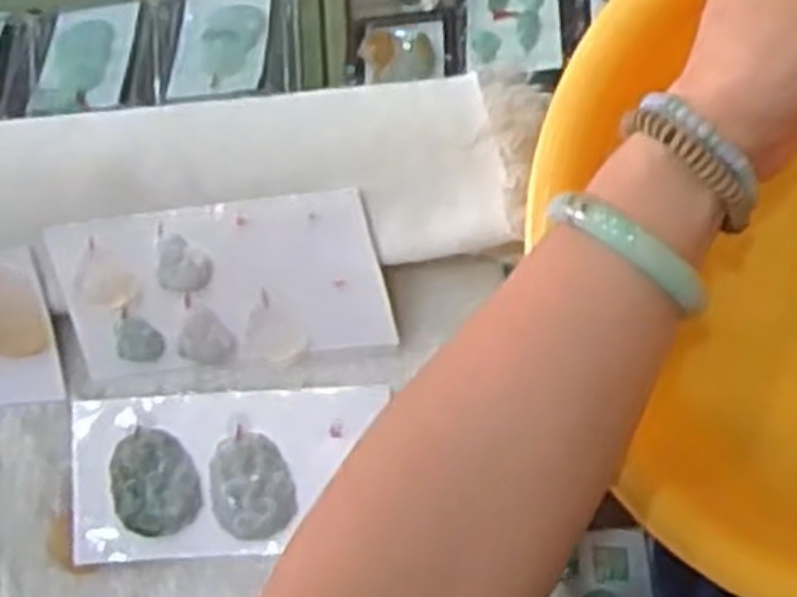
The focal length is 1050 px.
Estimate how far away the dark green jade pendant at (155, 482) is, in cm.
49.8
